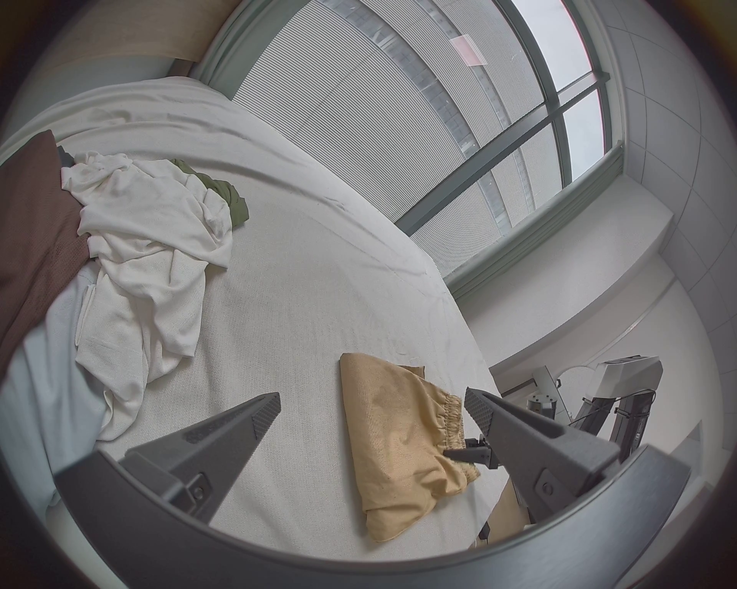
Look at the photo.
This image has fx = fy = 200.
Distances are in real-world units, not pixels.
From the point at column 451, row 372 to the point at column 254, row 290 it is 55.6 cm.
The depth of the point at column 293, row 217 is 39.9 cm.
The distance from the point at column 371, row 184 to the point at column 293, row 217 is 97.0 cm.
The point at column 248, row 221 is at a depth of 29.2 cm.
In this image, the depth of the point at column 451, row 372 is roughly 54.4 cm.
